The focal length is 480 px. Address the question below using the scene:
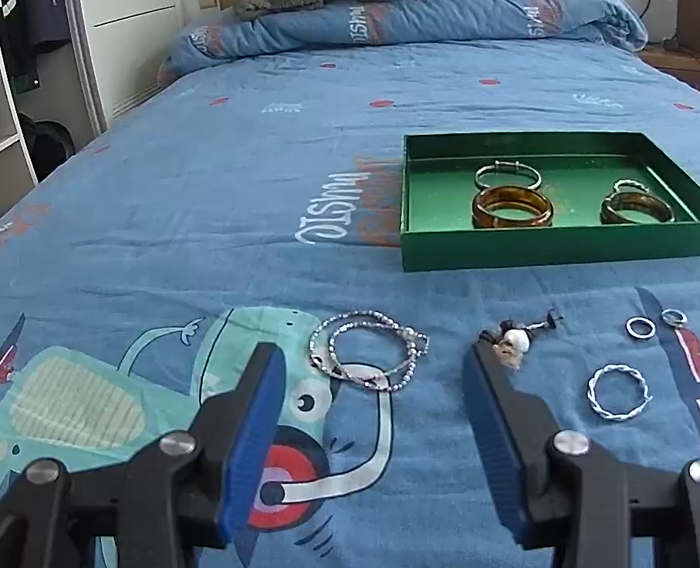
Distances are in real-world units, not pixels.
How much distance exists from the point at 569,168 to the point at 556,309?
250mm

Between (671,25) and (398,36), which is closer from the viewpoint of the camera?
(398,36)

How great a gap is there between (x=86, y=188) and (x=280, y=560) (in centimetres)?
63.9

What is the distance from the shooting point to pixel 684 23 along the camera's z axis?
4.759 feet

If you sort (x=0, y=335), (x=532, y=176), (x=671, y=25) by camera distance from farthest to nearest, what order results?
1. (x=671, y=25)
2. (x=532, y=176)
3. (x=0, y=335)

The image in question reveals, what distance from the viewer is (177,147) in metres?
0.720

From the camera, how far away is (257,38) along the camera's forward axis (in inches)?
52.01

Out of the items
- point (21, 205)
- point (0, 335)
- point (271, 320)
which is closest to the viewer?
point (271, 320)

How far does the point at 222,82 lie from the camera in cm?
111.3

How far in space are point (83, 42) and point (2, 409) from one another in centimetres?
141.9

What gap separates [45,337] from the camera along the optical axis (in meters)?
0.371

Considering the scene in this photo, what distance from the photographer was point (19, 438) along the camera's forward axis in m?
0.281

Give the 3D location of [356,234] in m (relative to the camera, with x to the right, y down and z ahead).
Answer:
(0.006, -0.044, 0.425)

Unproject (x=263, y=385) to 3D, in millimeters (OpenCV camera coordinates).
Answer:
(-20, 24, 106)

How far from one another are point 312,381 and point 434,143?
340 millimetres

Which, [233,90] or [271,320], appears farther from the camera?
[233,90]

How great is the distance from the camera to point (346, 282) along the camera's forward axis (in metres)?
0.376

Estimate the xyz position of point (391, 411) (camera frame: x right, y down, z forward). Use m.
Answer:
(0.025, 0.078, 0.281)

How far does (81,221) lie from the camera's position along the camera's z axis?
1.798 ft

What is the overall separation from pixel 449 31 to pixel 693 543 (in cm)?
145.1

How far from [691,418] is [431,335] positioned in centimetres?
18.5

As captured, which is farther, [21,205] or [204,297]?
[21,205]

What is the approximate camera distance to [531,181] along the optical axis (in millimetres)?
472
